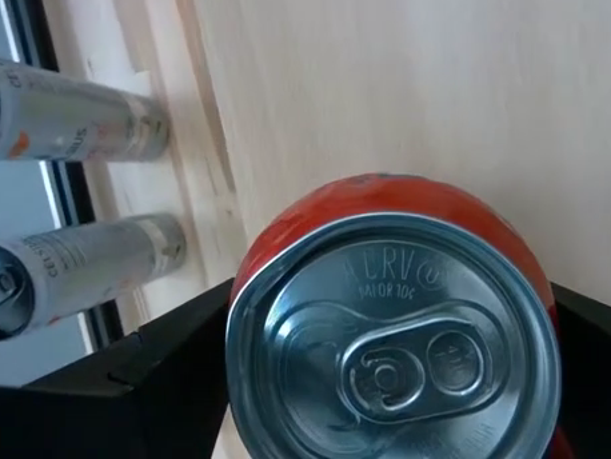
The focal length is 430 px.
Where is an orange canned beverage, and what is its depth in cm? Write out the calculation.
Pixel: (394, 351)
Edge pixels: (230, 316), (554, 316)
Size in pixels = 554 - 230 = 324 px
True size ≈ 5.5 cm
Distance from the camera = focal length · true size / size in pixels = 430 · 5.5 / 324 = 7.3 cm
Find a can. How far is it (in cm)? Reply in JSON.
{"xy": [3, 110], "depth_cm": 22.1}
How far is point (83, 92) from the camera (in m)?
0.279
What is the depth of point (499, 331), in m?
0.071
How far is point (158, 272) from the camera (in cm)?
34.2
